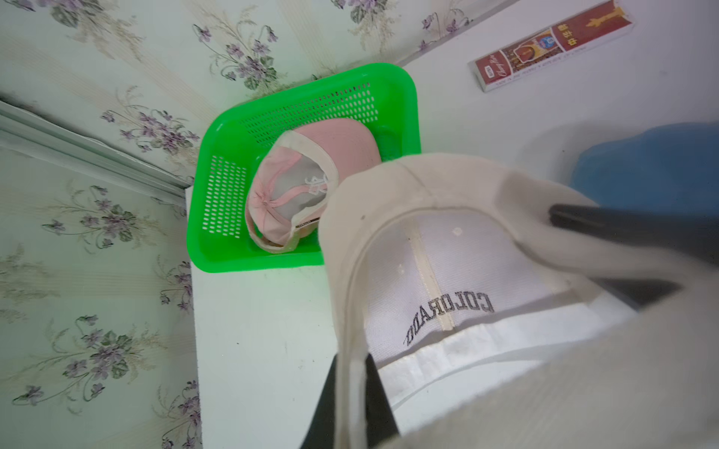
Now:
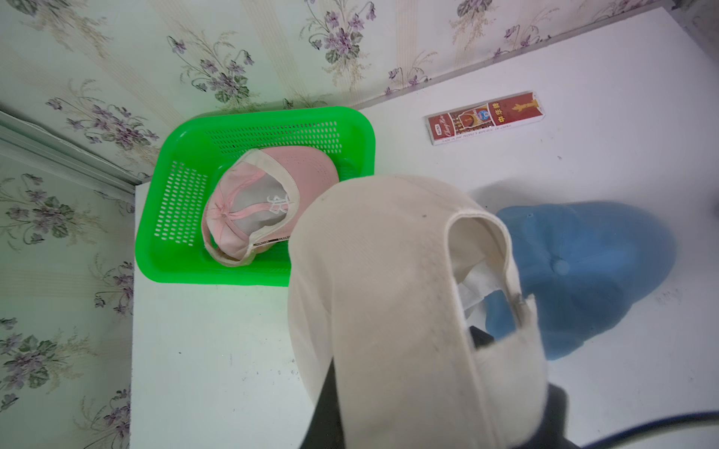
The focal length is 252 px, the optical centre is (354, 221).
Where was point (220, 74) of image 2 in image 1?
[247, 58]
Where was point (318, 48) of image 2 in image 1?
[342, 7]
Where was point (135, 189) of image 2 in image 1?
[185, 192]
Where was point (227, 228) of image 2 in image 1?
[269, 215]
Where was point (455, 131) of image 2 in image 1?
[512, 69]
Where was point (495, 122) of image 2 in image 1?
[565, 47]
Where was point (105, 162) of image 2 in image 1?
[157, 170]
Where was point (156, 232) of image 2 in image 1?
[204, 226]
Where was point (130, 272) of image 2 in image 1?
[189, 270]
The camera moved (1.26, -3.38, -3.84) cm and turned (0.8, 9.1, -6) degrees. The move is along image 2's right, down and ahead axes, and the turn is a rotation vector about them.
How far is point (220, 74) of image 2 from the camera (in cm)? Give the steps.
Match in image 1: (247, 58)
Lens distortion: small, but non-square pixels can throw off triangulation
Estimated depth ≈ 42.7 cm
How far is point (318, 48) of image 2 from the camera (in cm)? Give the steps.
Match in image 1: (342, 7)
Lens distortion: small, but non-square pixels can throw off triangulation
Estimated depth ≈ 42.8 cm
